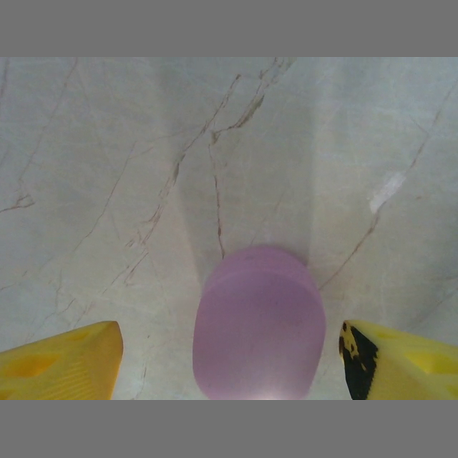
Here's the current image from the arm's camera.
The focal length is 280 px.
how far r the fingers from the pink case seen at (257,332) 0.013 m
